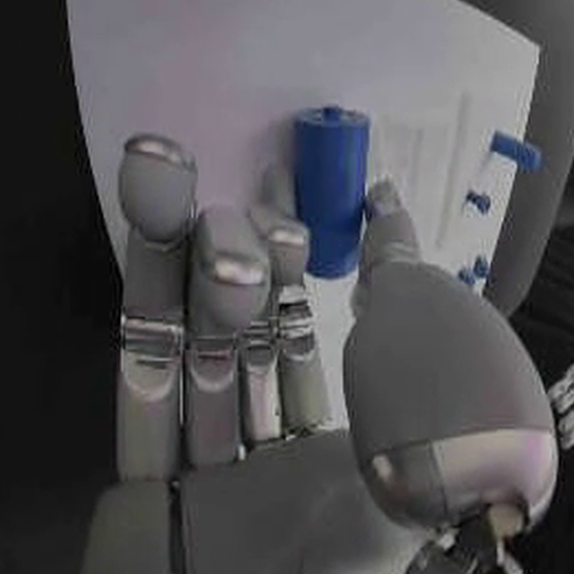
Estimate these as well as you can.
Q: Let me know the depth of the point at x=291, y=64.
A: The depth is 11.4 cm.
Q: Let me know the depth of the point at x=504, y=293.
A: The depth is 46.2 cm.
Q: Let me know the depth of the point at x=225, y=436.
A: The depth is 9.0 cm.
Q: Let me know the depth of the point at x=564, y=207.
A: The depth is 87.7 cm.
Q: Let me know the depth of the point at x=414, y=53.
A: The depth is 13.6 cm.
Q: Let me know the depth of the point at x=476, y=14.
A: The depth is 14.1 cm.
